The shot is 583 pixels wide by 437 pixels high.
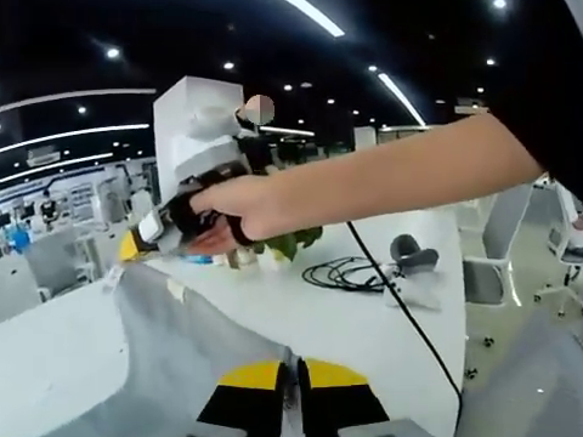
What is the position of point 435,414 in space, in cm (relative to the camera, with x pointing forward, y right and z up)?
(22.5, 18.9, -25.4)

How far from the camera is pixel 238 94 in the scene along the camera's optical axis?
11.916ft

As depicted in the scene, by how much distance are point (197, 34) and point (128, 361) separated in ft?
11.017

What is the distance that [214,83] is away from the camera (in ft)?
10.833

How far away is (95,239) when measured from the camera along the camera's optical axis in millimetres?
2037

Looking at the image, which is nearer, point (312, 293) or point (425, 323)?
point (425, 323)

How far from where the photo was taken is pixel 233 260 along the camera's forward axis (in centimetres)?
75.4

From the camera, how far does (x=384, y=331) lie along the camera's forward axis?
437mm

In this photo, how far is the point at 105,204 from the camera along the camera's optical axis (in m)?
2.767

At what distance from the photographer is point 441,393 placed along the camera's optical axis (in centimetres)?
25.7

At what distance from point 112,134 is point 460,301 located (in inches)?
245.77

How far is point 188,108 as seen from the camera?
10.042 feet

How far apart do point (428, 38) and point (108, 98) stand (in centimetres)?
500.9

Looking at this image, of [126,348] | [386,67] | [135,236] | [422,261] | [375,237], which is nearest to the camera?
[135,236]

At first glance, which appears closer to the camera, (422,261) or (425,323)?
(425,323)

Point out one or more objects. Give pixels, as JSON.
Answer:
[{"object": "grey towel", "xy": [186, 355]}, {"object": "white table", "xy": [39, 365]}]

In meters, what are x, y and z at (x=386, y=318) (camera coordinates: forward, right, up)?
(0.481, 0.198, -0.206)

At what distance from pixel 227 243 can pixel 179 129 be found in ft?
11.566
